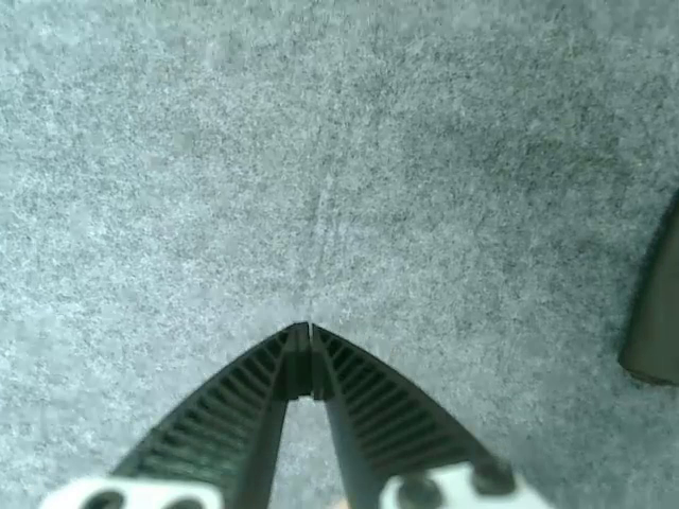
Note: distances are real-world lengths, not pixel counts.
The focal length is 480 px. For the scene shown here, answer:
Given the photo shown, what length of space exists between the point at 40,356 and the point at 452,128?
200 millimetres

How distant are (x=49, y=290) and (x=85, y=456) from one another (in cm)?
7.4

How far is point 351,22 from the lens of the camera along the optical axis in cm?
19.3

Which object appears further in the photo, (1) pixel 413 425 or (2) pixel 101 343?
(2) pixel 101 343

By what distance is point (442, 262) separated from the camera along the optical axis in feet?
0.740

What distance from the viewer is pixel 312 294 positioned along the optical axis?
216 millimetres

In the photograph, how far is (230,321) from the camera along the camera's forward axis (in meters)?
0.212

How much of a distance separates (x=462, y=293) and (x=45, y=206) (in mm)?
187

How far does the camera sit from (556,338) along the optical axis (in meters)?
0.238

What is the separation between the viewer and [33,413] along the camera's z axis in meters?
0.207

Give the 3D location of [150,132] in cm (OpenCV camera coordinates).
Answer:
(-7.4, -4.9, 19.9)

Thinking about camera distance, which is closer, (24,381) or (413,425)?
(413,425)

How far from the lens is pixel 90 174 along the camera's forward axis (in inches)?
7.77

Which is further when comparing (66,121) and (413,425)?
(66,121)

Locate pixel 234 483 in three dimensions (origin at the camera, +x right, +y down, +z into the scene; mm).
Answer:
(-15, 37, 77)

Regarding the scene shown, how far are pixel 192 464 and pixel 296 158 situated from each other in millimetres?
149

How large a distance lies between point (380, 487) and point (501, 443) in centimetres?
19.7

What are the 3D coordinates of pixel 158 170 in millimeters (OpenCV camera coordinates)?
(-71, -33, 200)

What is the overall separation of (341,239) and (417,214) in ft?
0.120

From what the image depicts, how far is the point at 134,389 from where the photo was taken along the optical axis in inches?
8.30

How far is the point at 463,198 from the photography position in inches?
8.57
